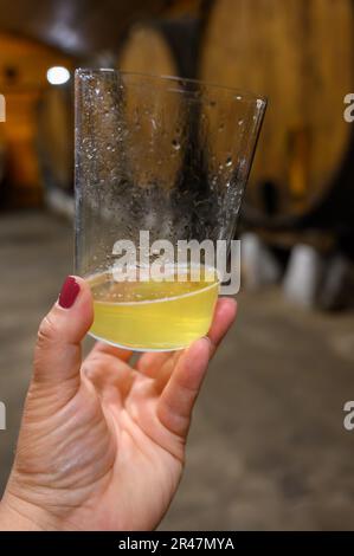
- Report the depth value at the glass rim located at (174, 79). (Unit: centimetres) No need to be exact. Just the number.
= 40
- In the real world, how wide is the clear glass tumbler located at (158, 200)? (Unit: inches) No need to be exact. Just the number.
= 3
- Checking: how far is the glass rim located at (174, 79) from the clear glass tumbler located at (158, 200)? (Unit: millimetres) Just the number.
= 55
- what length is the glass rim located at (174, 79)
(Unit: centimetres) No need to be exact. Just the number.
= 8
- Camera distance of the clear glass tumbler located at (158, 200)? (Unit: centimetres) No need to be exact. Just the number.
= 42
